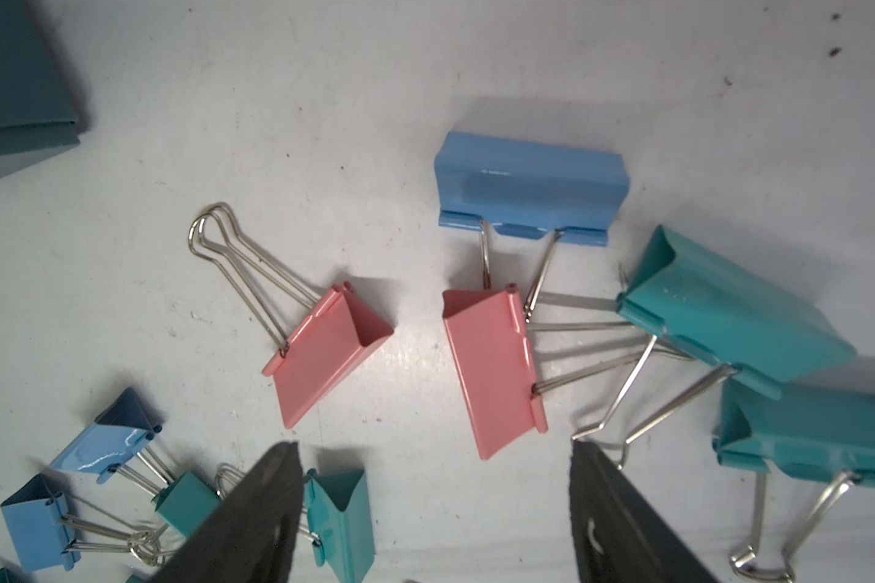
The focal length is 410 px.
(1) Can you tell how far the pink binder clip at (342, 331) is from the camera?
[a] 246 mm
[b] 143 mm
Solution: b
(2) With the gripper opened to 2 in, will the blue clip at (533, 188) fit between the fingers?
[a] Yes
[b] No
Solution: a
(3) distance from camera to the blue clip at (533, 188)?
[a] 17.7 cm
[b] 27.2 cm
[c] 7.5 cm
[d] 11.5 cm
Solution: d
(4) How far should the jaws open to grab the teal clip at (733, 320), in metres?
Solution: 0.026 m
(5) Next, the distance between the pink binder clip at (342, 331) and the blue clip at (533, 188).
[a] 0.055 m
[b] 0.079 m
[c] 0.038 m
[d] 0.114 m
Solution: b
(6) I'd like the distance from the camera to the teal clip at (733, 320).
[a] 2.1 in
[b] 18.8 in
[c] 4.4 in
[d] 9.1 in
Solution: c
